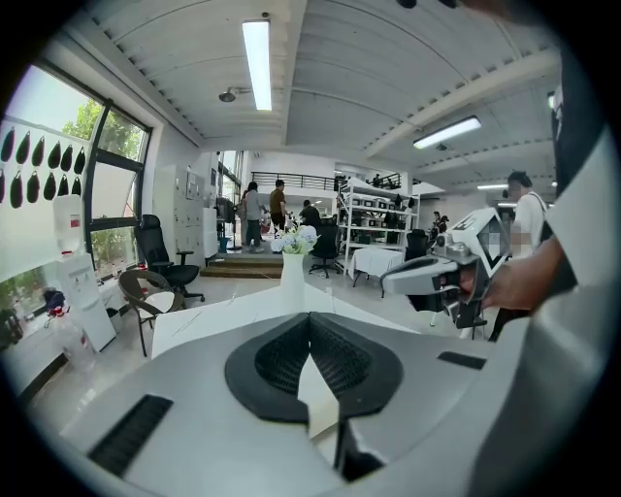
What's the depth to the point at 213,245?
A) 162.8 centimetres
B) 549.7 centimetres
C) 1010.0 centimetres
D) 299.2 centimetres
D

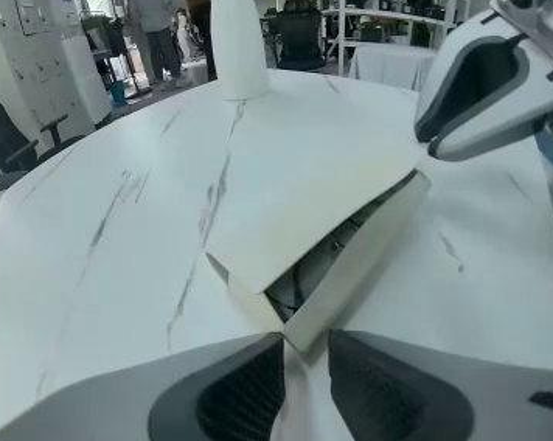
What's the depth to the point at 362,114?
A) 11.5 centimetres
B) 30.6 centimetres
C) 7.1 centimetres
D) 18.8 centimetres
B

